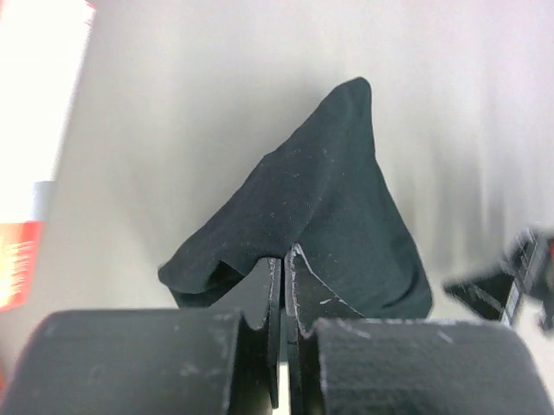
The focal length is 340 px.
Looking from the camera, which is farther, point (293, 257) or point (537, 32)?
point (537, 32)

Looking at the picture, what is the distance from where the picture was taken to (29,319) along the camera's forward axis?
1.138 feet

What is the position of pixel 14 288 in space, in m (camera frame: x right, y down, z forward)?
(-0.263, 0.079, 0.329)

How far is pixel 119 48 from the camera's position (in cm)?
36.1

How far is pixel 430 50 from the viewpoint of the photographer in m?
0.425

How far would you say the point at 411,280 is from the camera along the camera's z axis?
0.338 meters

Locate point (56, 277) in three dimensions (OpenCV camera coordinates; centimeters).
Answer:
(-23.6, 7.2, 35.1)

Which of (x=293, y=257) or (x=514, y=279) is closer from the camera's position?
(x=293, y=257)

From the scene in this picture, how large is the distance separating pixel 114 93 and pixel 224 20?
147mm

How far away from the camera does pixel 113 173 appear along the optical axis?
0.360 meters

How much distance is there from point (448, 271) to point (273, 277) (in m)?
0.398

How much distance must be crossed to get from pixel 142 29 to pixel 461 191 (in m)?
0.427

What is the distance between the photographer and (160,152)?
1.209 feet

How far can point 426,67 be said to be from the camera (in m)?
0.424

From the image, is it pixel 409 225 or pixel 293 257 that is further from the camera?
pixel 409 225

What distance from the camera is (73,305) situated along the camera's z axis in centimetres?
35.4

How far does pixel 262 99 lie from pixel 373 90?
0.137m
